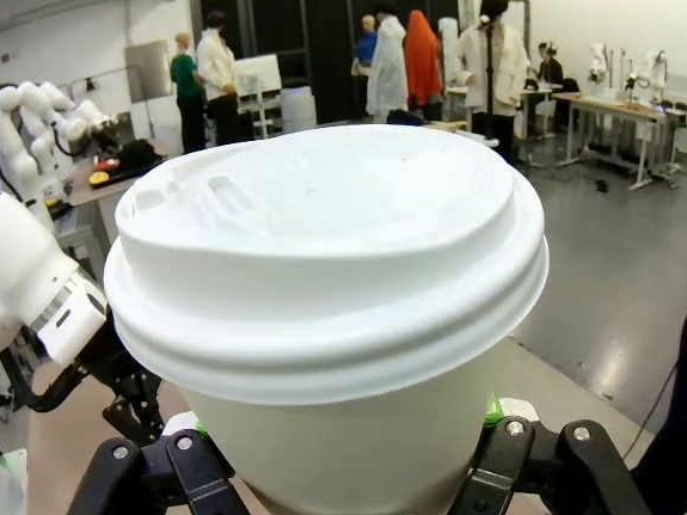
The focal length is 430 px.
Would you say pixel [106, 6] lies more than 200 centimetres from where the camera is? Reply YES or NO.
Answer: YES
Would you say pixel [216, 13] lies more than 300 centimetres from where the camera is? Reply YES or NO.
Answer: YES
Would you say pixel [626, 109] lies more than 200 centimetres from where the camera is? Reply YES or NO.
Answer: YES
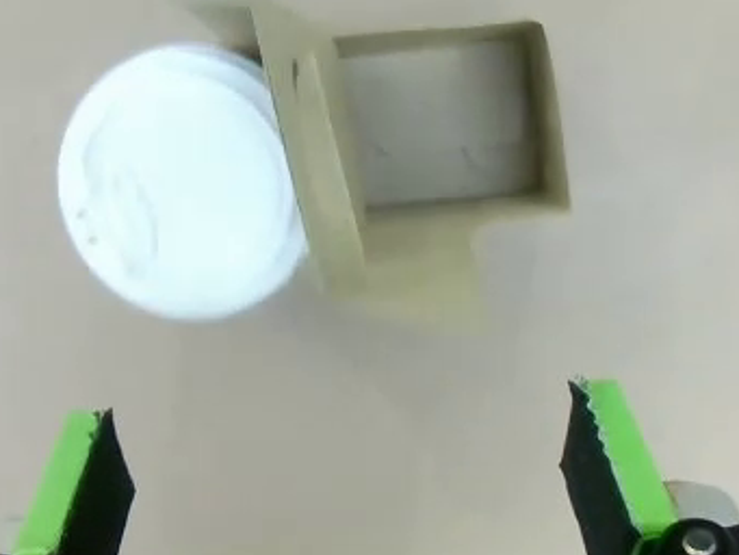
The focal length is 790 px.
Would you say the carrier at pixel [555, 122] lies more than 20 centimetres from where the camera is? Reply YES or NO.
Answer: YES
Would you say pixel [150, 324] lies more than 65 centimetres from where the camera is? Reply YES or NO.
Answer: NO
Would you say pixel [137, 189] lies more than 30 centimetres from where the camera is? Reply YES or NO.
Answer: NO
